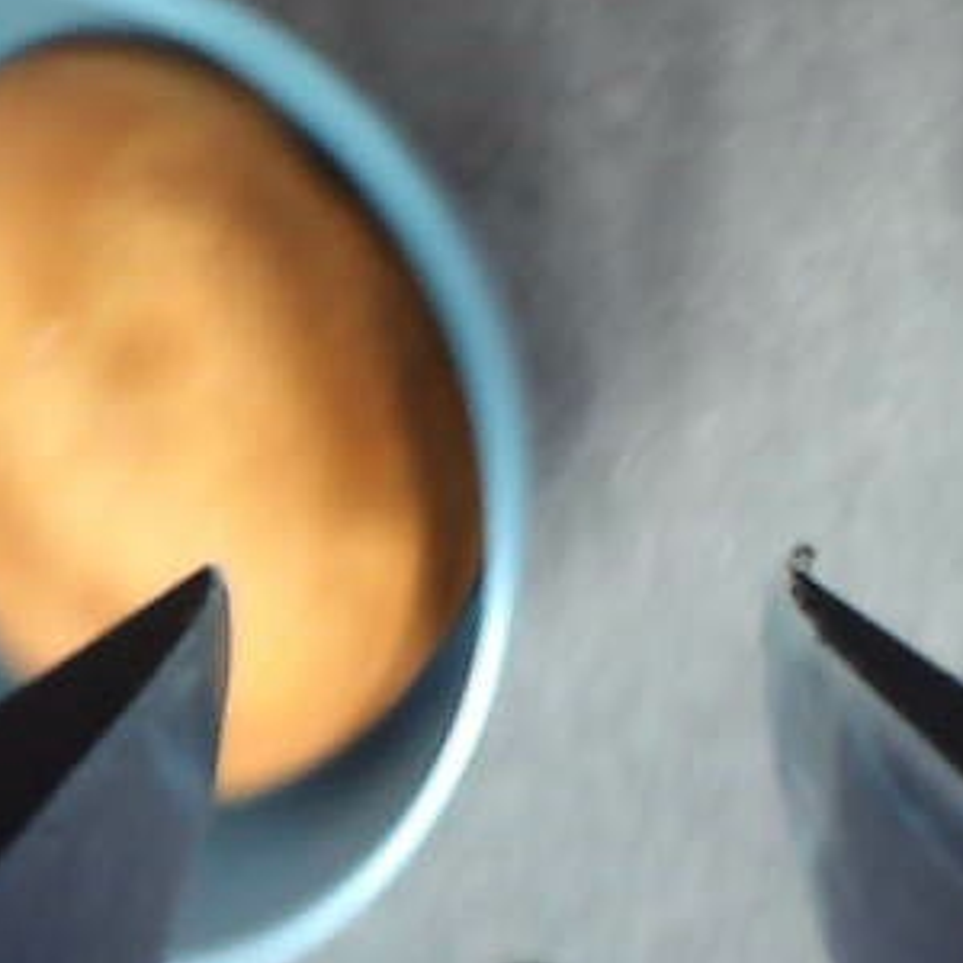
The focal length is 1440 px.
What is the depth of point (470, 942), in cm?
22.2
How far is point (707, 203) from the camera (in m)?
0.197
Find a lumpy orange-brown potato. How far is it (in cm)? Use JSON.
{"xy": [171, 361], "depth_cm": 15.6}
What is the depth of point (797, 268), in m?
0.195
